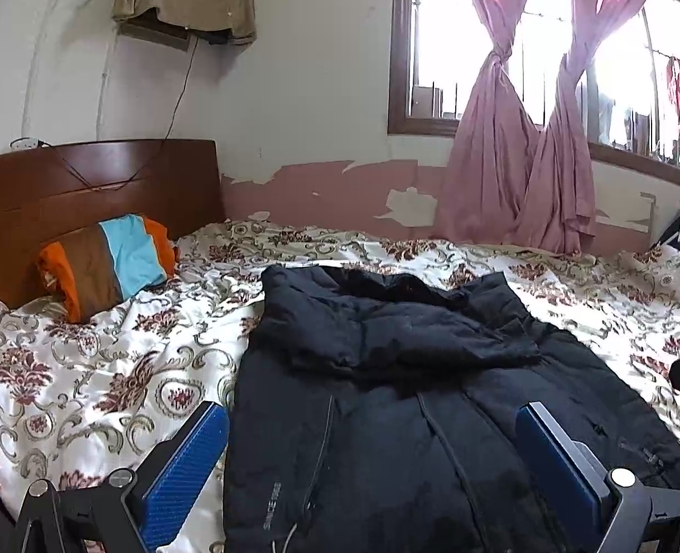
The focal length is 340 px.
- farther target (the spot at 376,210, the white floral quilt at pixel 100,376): the spot at 376,210
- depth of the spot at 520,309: 542mm
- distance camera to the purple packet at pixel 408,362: purple packet not visible
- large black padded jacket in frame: 1
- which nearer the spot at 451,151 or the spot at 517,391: the spot at 517,391
